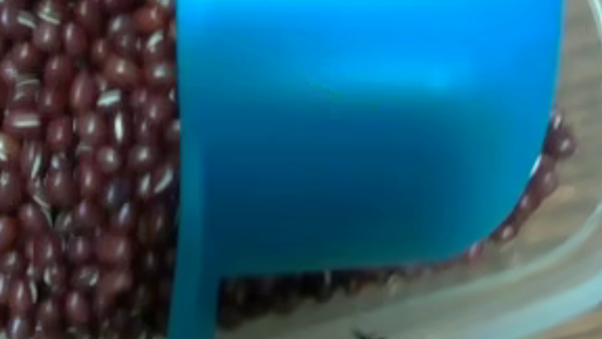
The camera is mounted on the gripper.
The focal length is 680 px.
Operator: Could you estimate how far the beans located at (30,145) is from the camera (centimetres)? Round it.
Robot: 13 cm
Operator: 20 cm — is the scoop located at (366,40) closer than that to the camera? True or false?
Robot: True
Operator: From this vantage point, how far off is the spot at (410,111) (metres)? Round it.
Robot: 0.08 m
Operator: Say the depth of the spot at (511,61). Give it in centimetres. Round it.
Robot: 8 cm
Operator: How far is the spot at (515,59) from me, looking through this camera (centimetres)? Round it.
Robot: 8 cm
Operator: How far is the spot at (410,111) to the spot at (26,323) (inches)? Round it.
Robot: 4 in
